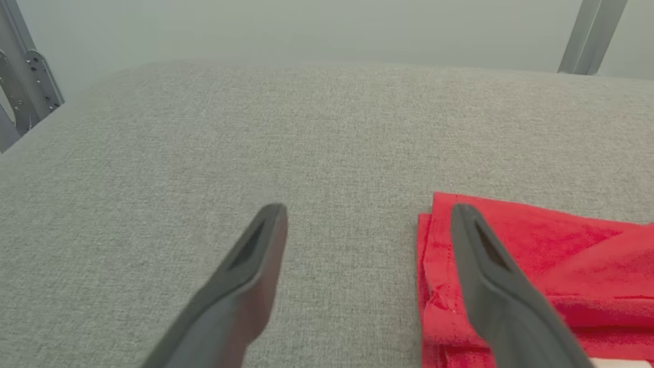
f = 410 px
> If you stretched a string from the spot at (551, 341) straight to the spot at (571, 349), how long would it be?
The estimated distance from the spot at (571, 349) to the spot at (551, 341) is 0.3 cm.
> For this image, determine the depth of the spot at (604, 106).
From where the picture was taken, the spot at (604, 106) is about 34.6 cm away.
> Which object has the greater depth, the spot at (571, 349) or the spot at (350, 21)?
Checking the spot at (571, 349) against the spot at (350, 21), the farther from the camera turns out to be the spot at (350, 21).
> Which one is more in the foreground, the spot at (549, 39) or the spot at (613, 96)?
The nearer to the camera, of the spot at (549, 39) and the spot at (613, 96), is the spot at (613, 96).
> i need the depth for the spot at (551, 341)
In this image, the depth of the spot at (551, 341) is roughly 6.4 cm.
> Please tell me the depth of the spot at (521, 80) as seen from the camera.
The camera is separated from the spot at (521, 80) by 39.4 cm.
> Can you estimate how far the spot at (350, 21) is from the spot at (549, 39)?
The distance separating the spot at (549, 39) and the spot at (350, 21) is roughly 34.8 cm.
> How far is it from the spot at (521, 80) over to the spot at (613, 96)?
A string stretched from the spot at (521, 80) to the spot at (613, 96) would measure 8.4 cm.
